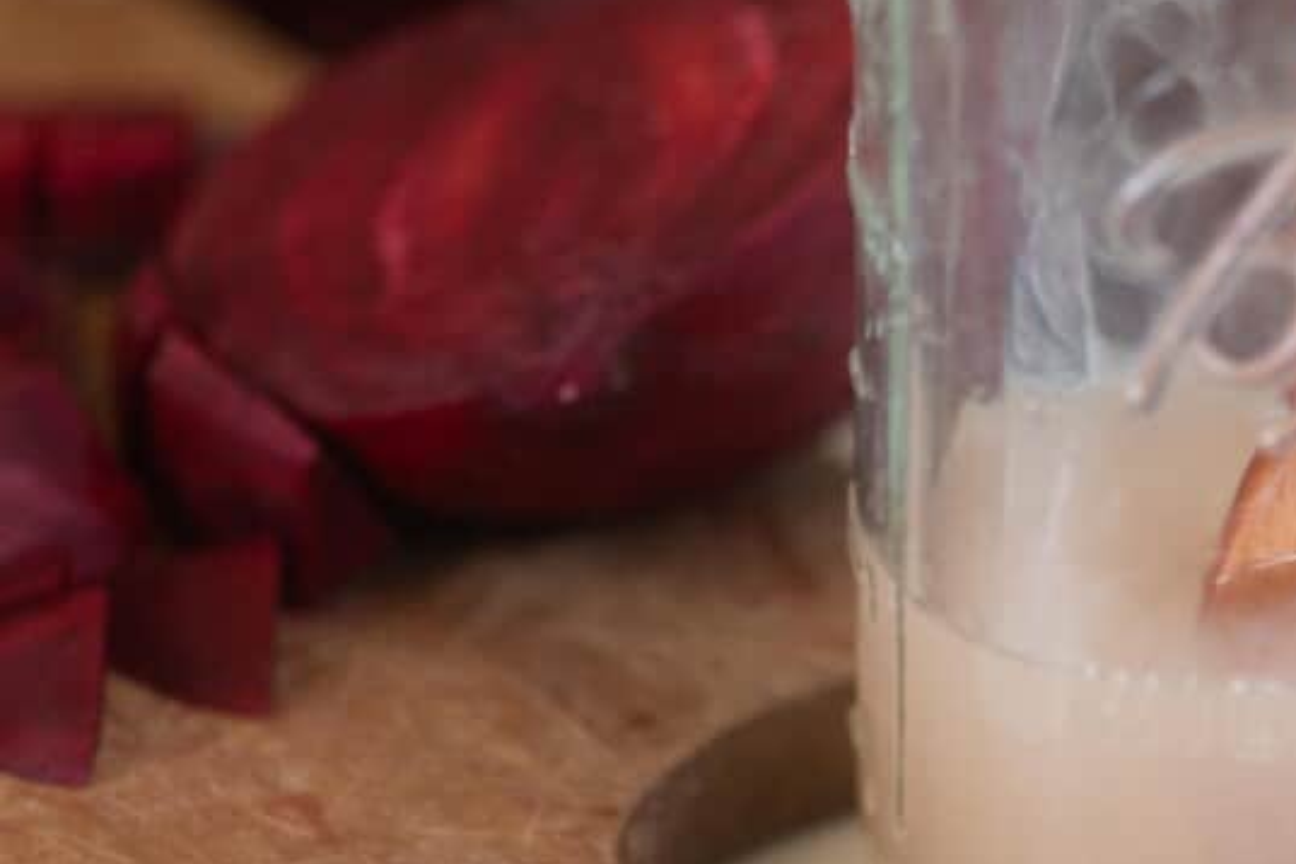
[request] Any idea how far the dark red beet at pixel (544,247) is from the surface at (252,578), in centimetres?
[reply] Roughly 5.0 cm.
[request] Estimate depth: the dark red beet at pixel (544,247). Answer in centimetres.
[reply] Roughly 65.7 cm.
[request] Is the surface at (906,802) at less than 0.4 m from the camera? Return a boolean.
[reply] False
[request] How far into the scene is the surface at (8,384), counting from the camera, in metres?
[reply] Roughly 0.654 m.
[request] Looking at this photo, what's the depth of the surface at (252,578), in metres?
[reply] Roughly 0.643 m.
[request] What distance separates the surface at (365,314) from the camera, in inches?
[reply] Roughly 26.0 in.
